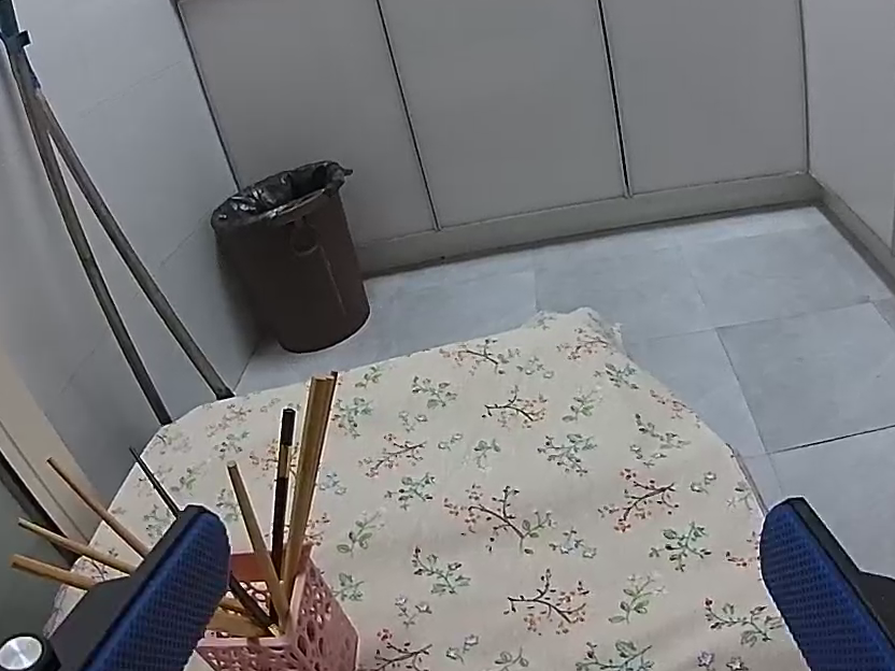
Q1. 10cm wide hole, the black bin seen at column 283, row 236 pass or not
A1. No.

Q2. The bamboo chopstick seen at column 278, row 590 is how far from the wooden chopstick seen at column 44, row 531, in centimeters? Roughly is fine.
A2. 15cm.

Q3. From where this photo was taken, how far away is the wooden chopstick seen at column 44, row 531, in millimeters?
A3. 293mm.

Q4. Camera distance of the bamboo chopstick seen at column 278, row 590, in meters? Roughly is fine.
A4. 0.37m.

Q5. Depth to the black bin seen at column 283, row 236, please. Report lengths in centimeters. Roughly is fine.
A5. 113cm.

